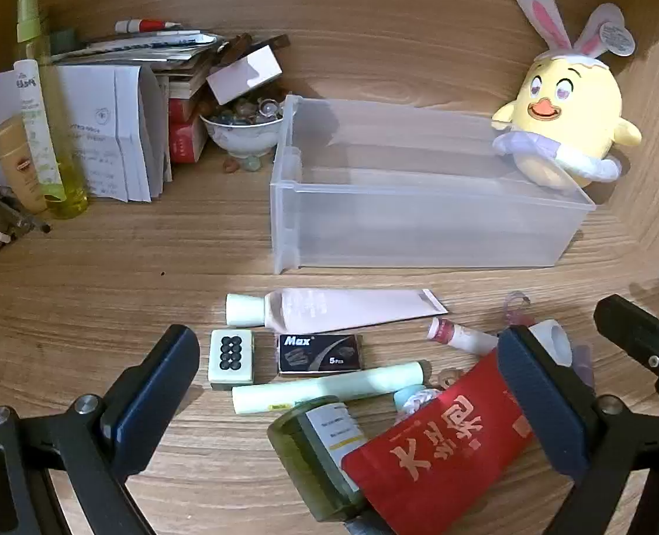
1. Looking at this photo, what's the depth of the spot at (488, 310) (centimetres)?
25 centimetres.
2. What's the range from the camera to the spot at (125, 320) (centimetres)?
22 centimetres.
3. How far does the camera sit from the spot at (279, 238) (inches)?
9 inches.
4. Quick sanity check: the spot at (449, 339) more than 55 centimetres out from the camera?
No.
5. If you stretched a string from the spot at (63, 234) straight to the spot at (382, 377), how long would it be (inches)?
12 inches.
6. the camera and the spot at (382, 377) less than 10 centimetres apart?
No.
